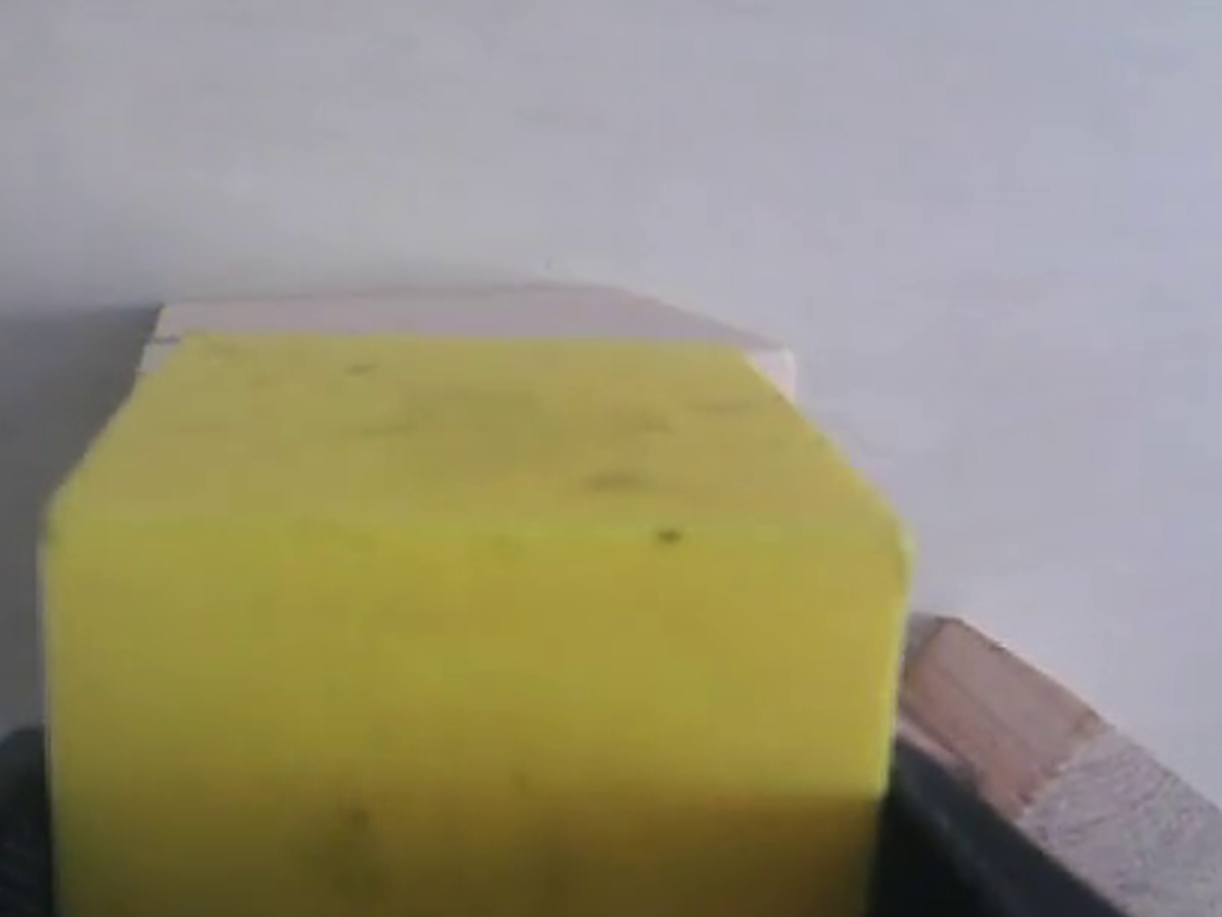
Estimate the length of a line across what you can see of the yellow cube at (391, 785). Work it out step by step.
Physical size ~ 5.6 cm
Edges: (55, 785), (882, 785)
Apparent size = 882 - 55 = 827 px
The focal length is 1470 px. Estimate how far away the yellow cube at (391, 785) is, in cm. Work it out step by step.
Depth = focal length * physical size / apparent size = 1470 * 5.6 / 827 = 10.0 cm
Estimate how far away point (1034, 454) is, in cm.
27.1
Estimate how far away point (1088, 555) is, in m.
0.277
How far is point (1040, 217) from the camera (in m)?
0.262
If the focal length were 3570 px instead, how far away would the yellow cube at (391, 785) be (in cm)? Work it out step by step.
Depth = focal length * physical size / apparent size = 3570 * 5.6 / 827 = 24.2 cm
